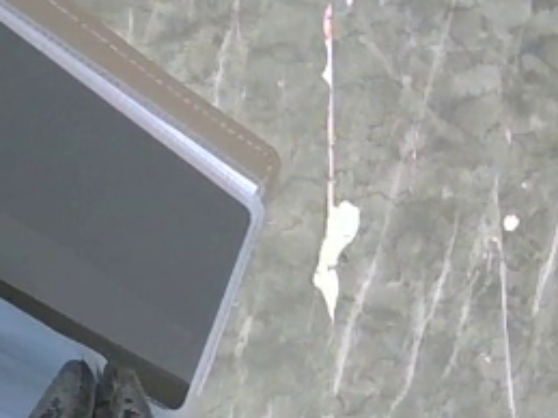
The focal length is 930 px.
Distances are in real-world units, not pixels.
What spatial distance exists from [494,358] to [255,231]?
0.358 feet

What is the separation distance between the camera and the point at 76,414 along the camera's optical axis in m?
0.113

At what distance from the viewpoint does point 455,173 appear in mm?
305

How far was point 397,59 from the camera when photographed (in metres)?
0.291

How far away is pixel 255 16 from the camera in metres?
0.253

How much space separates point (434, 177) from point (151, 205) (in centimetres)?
11.0

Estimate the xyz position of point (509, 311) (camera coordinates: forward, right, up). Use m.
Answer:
(0.318, 0.074, -0.034)

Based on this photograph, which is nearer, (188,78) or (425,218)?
(188,78)

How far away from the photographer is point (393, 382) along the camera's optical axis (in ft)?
0.911

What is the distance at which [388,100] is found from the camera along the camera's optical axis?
0.938ft

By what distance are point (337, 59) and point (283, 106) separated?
27mm

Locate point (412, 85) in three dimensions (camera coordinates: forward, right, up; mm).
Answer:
(295, 39, 37)

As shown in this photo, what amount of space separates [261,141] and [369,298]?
0.190 feet

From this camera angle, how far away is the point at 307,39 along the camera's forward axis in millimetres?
265

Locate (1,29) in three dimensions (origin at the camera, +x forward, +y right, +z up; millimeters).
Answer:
(198, -60, 39)

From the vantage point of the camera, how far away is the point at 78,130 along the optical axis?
0.208 meters

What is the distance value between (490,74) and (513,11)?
1.09 inches

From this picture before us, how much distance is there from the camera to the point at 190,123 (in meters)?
0.234

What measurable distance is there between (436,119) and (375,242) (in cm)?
4.9
